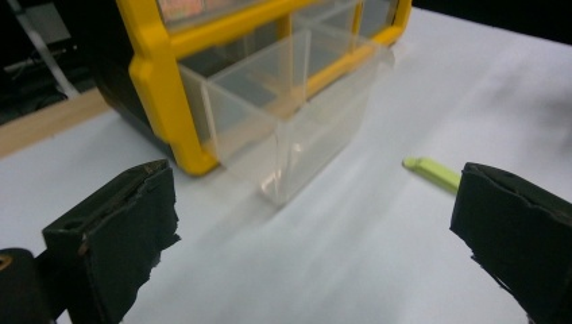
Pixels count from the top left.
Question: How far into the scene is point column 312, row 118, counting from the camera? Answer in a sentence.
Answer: The camera is separated from point column 312, row 118 by 16.5 centimeters.

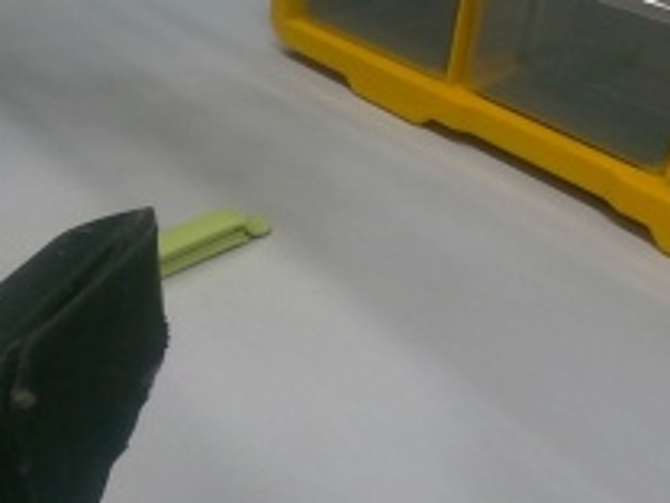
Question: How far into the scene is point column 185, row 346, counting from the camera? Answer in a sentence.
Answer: The camera is separated from point column 185, row 346 by 23.5 centimeters.

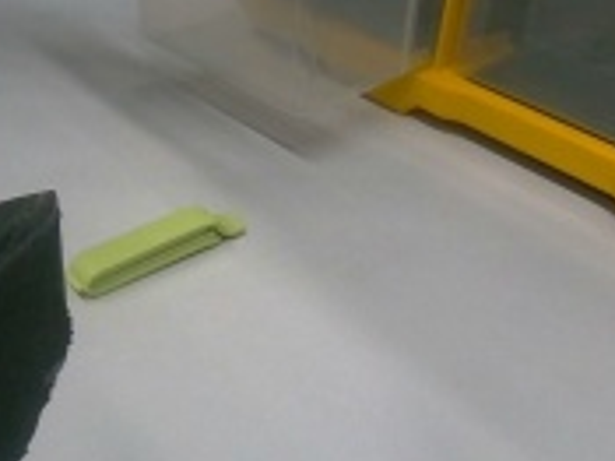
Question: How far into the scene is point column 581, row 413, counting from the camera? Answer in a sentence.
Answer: The camera is separated from point column 581, row 413 by 22.7 centimeters.

